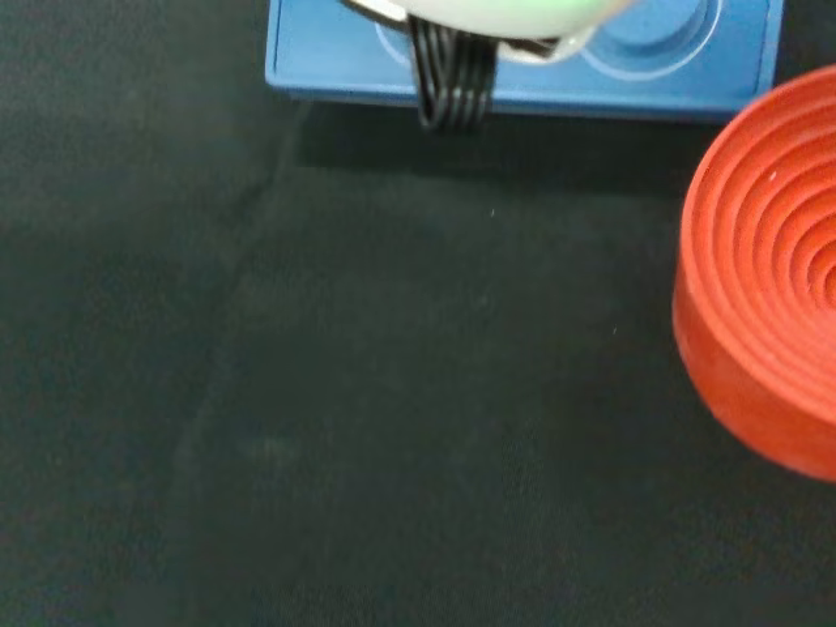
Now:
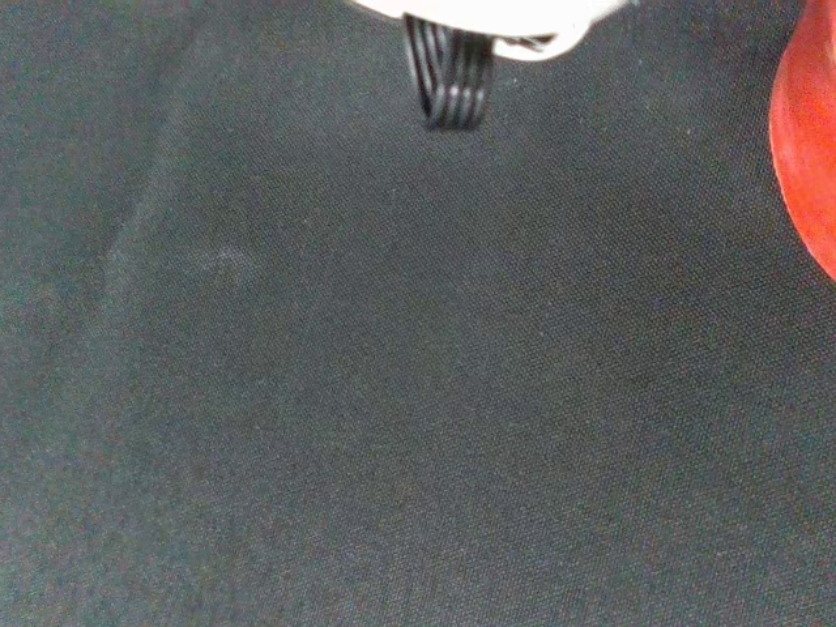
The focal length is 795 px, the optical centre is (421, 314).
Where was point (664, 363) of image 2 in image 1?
[616, 510]
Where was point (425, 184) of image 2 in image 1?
[421, 380]
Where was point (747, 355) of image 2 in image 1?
[679, 499]
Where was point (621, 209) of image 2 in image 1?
[571, 391]
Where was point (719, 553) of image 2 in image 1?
out of view
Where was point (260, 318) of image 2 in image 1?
[298, 495]
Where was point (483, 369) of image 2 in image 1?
[477, 524]
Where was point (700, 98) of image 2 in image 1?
[621, 305]
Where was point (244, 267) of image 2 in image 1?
[284, 454]
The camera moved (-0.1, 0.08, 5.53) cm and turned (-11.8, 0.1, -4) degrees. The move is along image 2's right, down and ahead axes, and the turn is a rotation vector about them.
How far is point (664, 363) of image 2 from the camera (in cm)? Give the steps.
Match in image 1: (616, 510)
Lens distortion: small
Corrected for the turn = (616, 510) rotated by (11.8, -0.1, 4) degrees = (601, 355)
Parallax in x = 601 - 664 = -63 px
Pixels from centre = 601 - 421 = 180 px
Depth = (focal length × move right - pixels from centre × move ahead) / parallax = (795 × (-0.1) - 180 × 5.53) / (-63) = (-79.5 - 995.4) / (-63) = -1074.9 / (-63) = 17.1 cm
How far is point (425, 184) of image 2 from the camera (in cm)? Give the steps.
Match in image 1: (421, 380)
Lens distortion: small
Corrected for the turn = (421, 380) rotated by (11.8, -0.1, 4) degrees = (421, 216)
Parallax in y = 216 - 184 = 32 px
Pixels from centre = 216 - 314 = -98 px
Depth = (focal length × move down - pixels from centre × move ahead) / parallax = (795 × 0.08 - (-98) × 5.53) / 32 = (63.6 - (-541.94)) / 32 = 605.54 / 32 = 18.9 cm
